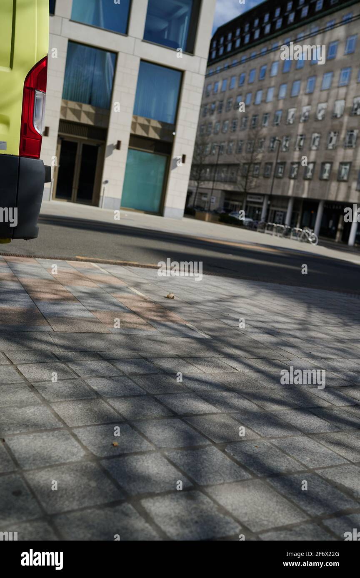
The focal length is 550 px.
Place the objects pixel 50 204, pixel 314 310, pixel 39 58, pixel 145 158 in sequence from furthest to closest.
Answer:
pixel 145 158 → pixel 50 204 → pixel 314 310 → pixel 39 58

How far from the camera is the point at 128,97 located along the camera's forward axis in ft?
94.5

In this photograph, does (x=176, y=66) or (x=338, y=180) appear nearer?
(x=176, y=66)

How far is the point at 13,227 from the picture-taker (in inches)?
176

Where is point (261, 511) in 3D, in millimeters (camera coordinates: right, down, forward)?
(360, 980, 2432)

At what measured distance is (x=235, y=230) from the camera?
3553 centimetres

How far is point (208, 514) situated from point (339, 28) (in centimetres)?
6117

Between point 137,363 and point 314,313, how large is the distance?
4.27 meters

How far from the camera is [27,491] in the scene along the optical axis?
2.29 m

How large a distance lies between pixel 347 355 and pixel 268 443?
275 cm

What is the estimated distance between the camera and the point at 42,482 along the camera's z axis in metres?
2.38

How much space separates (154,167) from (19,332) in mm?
27498

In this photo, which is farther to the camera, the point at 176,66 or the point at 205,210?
the point at 205,210

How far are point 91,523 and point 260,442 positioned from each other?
1.27 metres

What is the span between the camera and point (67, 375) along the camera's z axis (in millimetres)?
3660

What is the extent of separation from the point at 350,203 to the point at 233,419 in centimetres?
5273

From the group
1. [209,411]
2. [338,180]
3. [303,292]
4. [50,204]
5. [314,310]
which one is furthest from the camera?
[338,180]

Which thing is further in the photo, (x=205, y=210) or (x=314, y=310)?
(x=205, y=210)

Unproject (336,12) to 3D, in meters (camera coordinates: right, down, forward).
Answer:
(15.74, -27.97, 55.84)

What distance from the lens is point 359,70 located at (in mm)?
51969

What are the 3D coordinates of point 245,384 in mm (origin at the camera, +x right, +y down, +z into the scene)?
(485, 714, 4117)

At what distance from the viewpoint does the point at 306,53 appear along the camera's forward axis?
61312mm

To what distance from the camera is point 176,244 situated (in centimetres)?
1515
